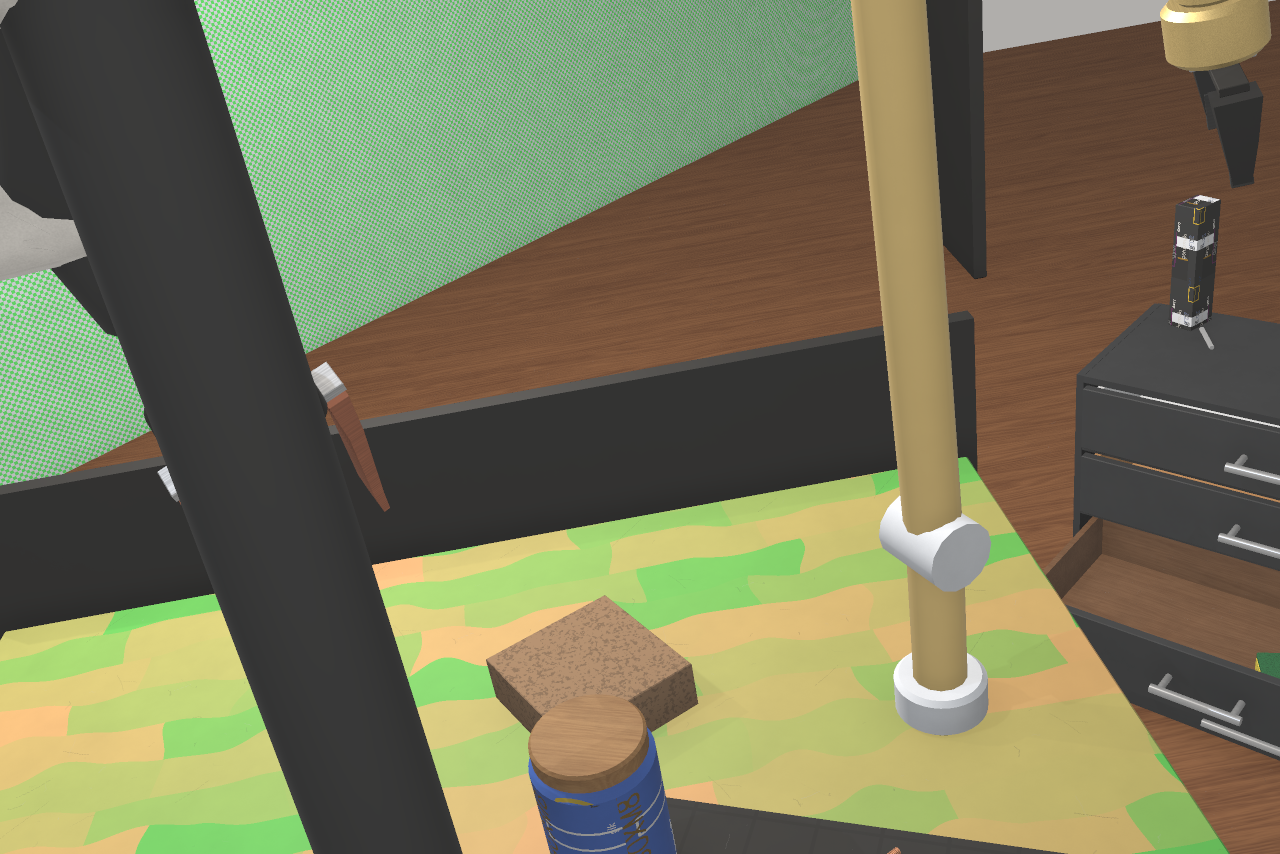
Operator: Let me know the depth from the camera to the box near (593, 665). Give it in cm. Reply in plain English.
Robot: The box near (593, 665) lies at roughly 101.1cm from the camera.
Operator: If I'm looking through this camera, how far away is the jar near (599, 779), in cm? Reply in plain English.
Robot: In this image, the depth of the jar near (599, 779) is roughly 76.4cm.
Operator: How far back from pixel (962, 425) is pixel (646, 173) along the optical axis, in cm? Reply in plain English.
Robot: Relative to pixel (962, 425), pixel (646, 173) is further back by 293.7cm.
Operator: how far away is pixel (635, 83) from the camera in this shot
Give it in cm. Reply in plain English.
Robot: Seen from the camera, pixel (635, 83) lies at a depth of 405.8cm.
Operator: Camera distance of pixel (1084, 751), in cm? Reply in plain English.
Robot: The depth of pixel (1084, 751) is 90.8cm.
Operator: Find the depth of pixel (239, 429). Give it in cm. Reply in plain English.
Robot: In this image, the depth of pixel (239, 429) is roughly 34.8cm.
